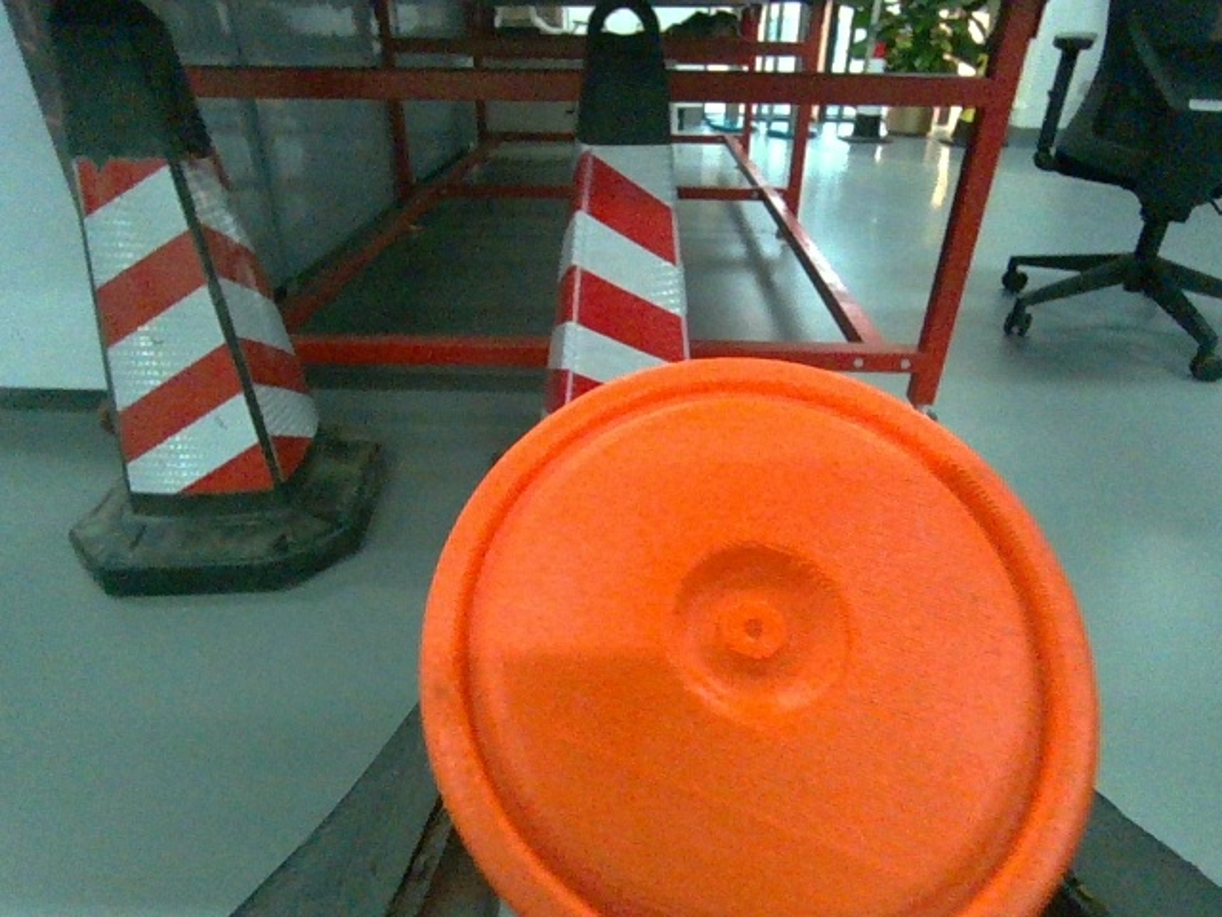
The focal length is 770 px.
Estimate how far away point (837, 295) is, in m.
1.60
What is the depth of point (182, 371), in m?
0.92
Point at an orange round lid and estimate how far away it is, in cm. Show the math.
Position in the image: (757, 658)
Edges: (424, 638), (1083, 638)
Span in pixels = 1083 - 424 = 659 px
True span: about 5.4 cm
Depth = focal length * true span / span in pixels = 770 * 5.4 / 659 = 6.3 cm
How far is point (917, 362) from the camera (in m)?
1.33
